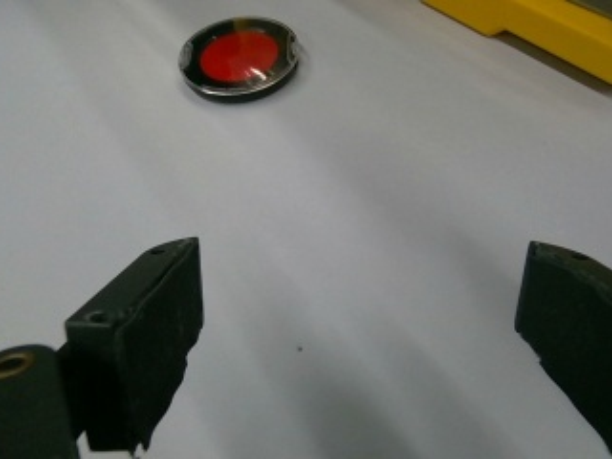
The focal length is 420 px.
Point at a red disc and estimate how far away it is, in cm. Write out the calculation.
Position in the image: (240, 56)
Edge pixels: (201, 56), (276, 56)
Apparent span = 276 − 201 = 75 px
True span ≈ 3.9 cm
Distance from the camera = focal length × true span / apparent span = 420 × 3.9 / 75 = 21.8 cm
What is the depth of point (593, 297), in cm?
7.4
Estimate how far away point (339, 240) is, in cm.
15.9
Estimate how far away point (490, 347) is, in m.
0.134
